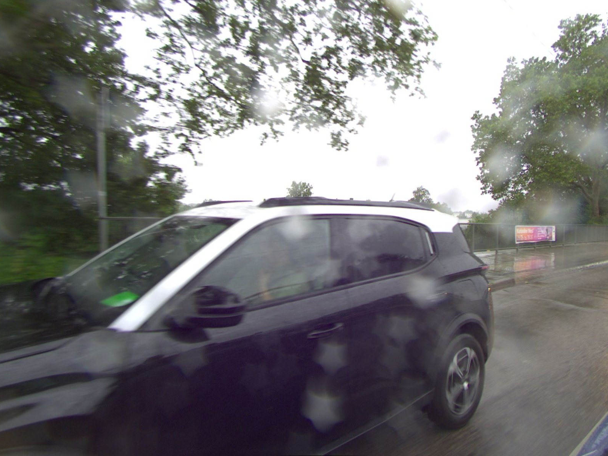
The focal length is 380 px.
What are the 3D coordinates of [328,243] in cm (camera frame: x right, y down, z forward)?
(16, 9, 241)

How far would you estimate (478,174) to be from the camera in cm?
3197

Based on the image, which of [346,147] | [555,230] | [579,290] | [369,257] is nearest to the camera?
[369,257]

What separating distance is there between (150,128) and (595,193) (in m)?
34.8

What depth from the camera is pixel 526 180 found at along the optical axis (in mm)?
26641

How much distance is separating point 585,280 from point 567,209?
26.8 metres

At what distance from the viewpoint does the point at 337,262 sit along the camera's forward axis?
151 inches

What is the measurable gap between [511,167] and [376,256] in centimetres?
3367

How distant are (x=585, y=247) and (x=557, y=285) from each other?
60.9ft

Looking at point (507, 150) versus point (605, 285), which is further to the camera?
point (507, 150)

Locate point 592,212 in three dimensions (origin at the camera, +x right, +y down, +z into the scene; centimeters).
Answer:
(2356, -124, 2972)

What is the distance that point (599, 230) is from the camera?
2437 cm

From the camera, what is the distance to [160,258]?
2746 millimetres

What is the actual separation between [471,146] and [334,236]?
3179 cm

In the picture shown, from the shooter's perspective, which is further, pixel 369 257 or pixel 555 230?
pixel 555 230

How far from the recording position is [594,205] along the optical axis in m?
30.2

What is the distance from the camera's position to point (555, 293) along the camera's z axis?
731 centimetres

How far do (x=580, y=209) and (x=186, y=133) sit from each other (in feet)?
107

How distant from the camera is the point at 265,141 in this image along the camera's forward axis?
480 inches

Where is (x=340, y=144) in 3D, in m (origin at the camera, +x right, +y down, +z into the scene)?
(1.12, -2.43, 11.39)

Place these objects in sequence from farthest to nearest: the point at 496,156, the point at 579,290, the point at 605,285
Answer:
the point at 496,156, the point at 605,285, the point at 579,290

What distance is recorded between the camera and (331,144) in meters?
10.3

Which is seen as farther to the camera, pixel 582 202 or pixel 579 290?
pixel 582 202
